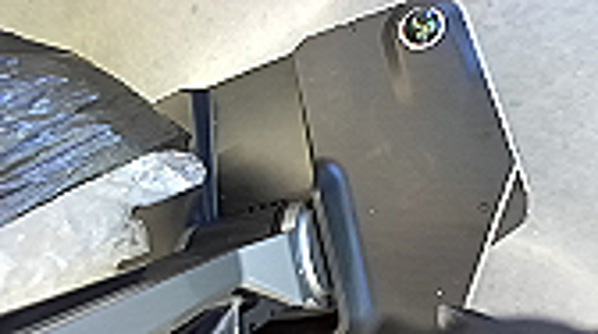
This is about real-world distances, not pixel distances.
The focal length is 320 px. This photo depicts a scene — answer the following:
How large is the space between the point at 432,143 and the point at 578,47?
413mm

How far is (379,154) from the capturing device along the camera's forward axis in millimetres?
405

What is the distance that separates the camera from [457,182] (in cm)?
36.8

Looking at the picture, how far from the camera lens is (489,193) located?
1.161 ft

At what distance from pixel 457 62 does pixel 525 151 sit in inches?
12.18

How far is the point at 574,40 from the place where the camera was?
56.0cm

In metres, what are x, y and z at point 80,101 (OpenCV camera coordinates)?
(-0.183, -0.055, 0.269)

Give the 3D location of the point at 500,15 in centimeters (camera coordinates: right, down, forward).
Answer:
(38.0, -28.5, 60.4)

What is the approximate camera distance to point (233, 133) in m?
0.546

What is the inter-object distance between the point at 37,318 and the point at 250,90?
1.397ft

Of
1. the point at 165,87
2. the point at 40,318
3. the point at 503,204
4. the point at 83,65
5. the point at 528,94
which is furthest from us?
the point at 165,87

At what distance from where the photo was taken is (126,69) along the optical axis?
923 mm

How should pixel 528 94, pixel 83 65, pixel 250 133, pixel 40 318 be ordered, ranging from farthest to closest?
pixel 528 94
pixel 250 133
pixel 83 65
pixel 40 318

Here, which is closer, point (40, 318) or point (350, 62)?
point (40, 318)

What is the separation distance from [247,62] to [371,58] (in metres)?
0.450

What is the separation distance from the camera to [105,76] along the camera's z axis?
302 mm

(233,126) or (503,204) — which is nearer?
(503,204)

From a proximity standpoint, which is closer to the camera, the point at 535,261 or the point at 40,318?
the point at 40,318

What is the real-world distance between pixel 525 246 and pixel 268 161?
48.5 cm

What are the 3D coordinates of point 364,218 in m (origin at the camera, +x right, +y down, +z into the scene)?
(0.082, 0.064, 0.396)

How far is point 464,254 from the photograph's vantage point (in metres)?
0.353

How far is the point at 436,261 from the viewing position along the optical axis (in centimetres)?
36.3

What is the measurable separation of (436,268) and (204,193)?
1.164 feet
